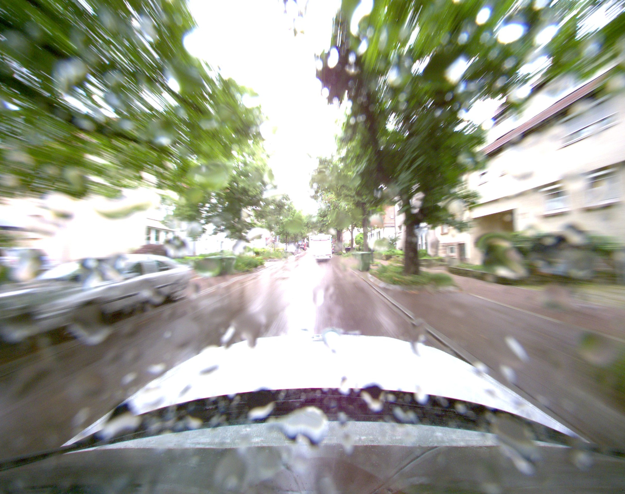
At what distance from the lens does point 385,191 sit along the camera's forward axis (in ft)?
27.7

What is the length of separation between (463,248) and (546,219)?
628 cm

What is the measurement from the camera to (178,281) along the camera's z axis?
22.8ft

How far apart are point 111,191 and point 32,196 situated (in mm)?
1654

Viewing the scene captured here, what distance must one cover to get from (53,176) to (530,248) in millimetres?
12182

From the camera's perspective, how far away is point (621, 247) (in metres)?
8.05

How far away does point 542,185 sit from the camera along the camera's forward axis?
10850 mm

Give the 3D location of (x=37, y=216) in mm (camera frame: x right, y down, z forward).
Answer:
(-15654, -1581, 13090)

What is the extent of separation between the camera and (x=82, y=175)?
20.0 ft

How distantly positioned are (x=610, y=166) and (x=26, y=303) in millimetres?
16395

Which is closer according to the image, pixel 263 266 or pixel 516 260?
pixel 516 260

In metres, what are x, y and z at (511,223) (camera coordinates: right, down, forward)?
(12.61, -1.42, 15.16)

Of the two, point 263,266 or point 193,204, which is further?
point 263,266

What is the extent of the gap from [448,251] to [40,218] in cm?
2628

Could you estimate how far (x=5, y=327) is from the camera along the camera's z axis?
359 cm

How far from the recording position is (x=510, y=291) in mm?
6928

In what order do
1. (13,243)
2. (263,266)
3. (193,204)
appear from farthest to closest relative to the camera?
1. (263,266)
2. (193,204)
3. (13,243)

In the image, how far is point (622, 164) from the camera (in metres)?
8.12

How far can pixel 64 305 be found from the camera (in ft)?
13.0

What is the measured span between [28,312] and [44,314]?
19cm

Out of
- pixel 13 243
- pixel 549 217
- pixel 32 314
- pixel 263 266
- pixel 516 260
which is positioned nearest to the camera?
pixel 32 314

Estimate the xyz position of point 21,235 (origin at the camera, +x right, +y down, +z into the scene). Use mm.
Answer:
(-8700, -286, 6879)

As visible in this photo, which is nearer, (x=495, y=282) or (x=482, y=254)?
(x=495, y=282)
